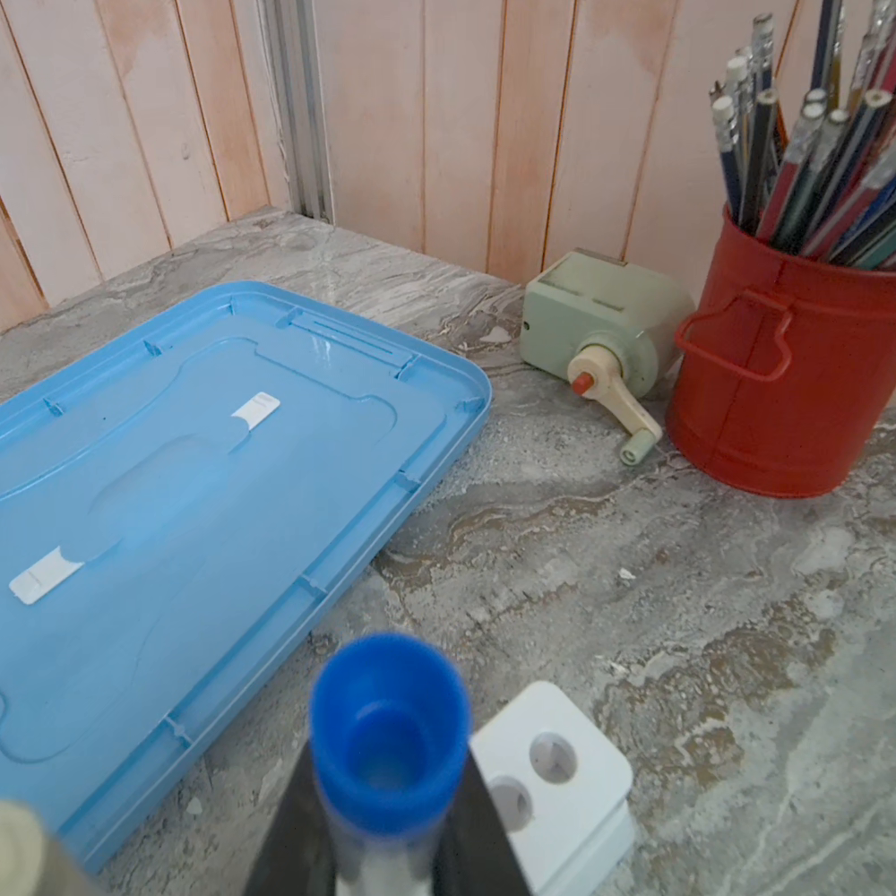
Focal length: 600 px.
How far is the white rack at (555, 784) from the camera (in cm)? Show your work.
Actual size ≈ 6.1 cm
Edge pixels: (522, 690), (603, 882)
Apparent size = sqrt((603 - 522)^2 + (882 - 690)^2) = 208 px
Depth = focal length * actual size / apparent size = 600 * 6.1 / 208 = 17.6 cm
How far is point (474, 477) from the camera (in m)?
0.326
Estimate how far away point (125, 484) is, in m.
0.329
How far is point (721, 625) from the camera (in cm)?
25.5
